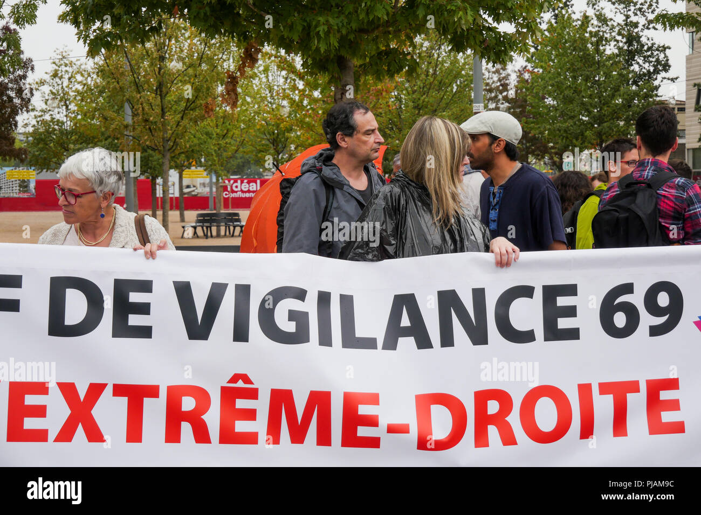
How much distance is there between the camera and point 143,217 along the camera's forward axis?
12.7 feet

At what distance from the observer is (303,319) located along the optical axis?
3533mm

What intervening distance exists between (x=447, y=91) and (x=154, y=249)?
24.3m

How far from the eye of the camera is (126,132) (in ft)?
68.3

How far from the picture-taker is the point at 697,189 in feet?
13.3

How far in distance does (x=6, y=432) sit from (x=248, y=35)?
22.3 ft

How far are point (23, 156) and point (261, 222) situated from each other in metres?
32.3

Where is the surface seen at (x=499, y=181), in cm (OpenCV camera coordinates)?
(85, -44, 445)

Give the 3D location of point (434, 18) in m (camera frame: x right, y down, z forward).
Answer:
(0.93, -2.65, 8.58)

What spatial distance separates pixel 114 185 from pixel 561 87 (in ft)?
95.4

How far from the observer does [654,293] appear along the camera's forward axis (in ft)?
12.0

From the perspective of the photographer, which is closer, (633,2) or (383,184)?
(383,184)

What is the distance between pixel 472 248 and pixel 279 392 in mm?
1138

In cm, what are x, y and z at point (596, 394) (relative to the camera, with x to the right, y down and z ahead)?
(111, 62, 350)

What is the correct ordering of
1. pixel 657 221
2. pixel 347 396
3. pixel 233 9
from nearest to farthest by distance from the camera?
1. pixel 347 396
2. pixel 657 221
3. pixel 233 9

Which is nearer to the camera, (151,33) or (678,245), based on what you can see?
(678,245)

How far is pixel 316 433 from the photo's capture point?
3371mm

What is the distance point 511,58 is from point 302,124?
12778mm

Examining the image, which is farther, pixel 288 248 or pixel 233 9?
pixel 233 9

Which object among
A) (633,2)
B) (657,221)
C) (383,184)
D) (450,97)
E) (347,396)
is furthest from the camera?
(633,2)

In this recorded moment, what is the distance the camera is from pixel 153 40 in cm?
2198

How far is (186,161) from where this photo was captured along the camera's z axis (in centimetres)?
3500
